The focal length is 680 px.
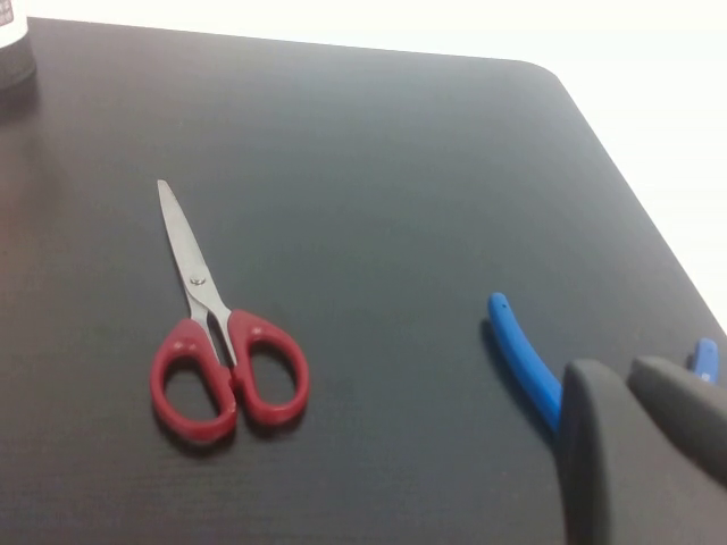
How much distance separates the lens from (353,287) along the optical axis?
30.5 centimetres

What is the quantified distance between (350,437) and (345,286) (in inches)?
3.24

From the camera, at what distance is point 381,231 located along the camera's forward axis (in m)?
0.343

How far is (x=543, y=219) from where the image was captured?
37.2cm

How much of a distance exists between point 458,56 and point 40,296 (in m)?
0.366

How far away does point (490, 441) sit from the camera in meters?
0.249

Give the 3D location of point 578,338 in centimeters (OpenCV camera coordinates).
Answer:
(9.7, 2.6, 29.7)

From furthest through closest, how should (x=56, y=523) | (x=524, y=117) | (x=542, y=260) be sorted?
(x=524, y=117) → (x=542, y=260) → (x=56, y=523)

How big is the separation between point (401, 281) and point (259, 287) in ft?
0.214

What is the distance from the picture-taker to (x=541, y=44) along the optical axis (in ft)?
1.727

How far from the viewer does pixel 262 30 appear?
0.507 m

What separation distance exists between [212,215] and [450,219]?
122 millimetres

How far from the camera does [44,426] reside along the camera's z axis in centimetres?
22.4

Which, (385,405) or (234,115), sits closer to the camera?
(385,405)

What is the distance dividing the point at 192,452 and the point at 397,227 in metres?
0.166

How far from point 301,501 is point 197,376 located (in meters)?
0.063

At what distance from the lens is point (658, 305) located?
325 millimetres

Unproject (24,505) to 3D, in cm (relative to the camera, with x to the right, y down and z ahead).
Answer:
(-9.6, 6.6, 20.2)

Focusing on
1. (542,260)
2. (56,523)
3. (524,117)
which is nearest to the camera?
(56,523)

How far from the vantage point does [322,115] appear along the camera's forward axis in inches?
17.20

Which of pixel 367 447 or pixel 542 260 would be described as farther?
pixel 542 260

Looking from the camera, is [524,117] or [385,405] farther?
[524,117]

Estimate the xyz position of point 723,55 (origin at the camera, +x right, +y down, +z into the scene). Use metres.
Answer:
(0.272, -0.166, 0.508)
